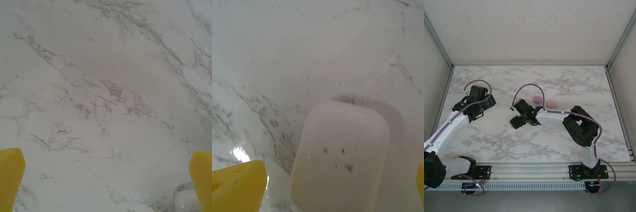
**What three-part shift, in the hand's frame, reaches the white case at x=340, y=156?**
Left by 1 millimeter, up by 4 millimeters and forward by 3 millimeters

